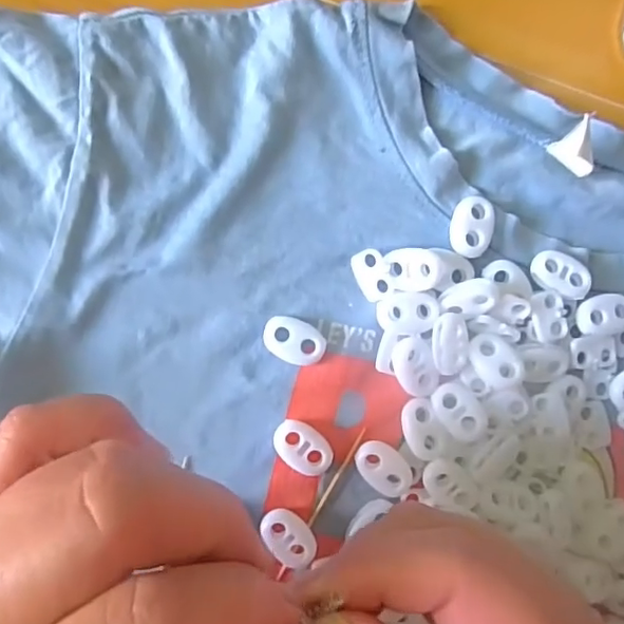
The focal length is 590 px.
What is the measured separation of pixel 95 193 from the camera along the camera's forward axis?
0.203m

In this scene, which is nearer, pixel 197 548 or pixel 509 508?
pixel 197 548

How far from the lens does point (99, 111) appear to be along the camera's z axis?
0.663 ft

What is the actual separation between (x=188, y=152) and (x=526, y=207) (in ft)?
0.413

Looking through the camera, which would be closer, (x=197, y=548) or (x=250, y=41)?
(x=197, y=548)

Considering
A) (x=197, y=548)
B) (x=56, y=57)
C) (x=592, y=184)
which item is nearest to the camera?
(x=197, y=548)

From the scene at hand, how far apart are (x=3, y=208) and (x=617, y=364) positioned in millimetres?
228

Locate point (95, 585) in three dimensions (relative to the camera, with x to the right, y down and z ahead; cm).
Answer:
(-3.9, 4.9, 10.7)

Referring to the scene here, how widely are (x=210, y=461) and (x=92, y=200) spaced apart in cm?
10.0

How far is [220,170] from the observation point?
21.0 centimetres

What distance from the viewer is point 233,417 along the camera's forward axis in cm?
21.4

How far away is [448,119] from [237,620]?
0.180 m

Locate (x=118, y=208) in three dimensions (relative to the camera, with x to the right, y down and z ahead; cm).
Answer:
(-6.7, -3.6, 20.5)

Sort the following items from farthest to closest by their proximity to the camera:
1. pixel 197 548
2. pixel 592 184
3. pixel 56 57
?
pixel 592 184 > pixel 56 57 > pixel 197 548

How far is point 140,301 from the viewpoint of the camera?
0.209m

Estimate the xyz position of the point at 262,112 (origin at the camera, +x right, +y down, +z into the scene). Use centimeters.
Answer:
(-1.7, -6.9, 20.7)

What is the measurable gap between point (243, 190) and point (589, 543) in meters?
0.180

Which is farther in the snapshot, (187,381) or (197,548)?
(187,381)

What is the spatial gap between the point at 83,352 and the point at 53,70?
95 mm

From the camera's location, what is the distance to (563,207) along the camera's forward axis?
222mm

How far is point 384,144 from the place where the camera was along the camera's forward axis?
8.47 inches

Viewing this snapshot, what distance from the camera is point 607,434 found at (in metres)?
0.226

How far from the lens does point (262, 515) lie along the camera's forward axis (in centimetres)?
21.3
